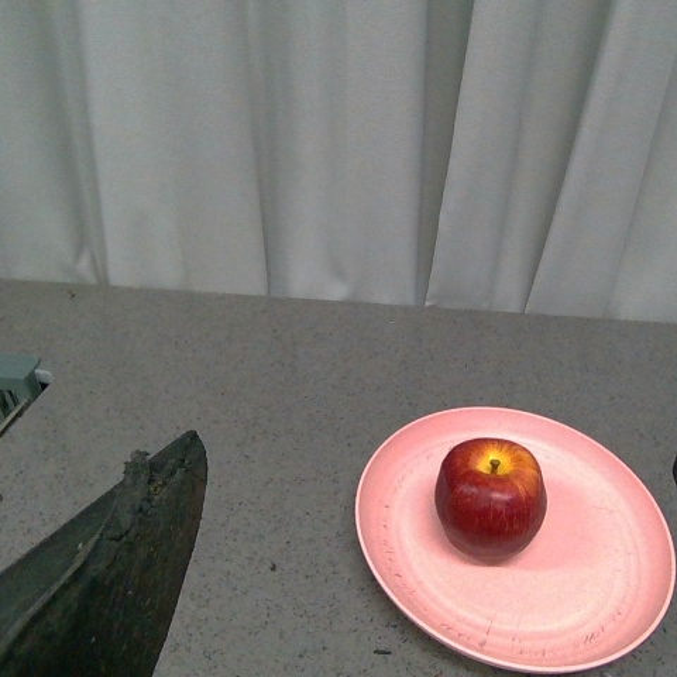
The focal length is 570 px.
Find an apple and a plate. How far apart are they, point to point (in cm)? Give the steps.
Apple: pixel (488, 492), depth ≈ 36.1 cm
Plate: pixel (583, 595), depth ≈ 37.8 cm
Difference in the image plane ≈ 10.0 cm
Depth difference = 37.8 - 36.1 = 1.7 cm
Distance = √(difference in the image plane² + depth difference²) = √(10.0² + 1.7²) = 10.1 cm
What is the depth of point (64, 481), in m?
0.45
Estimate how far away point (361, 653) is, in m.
0.34
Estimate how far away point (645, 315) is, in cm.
71.5
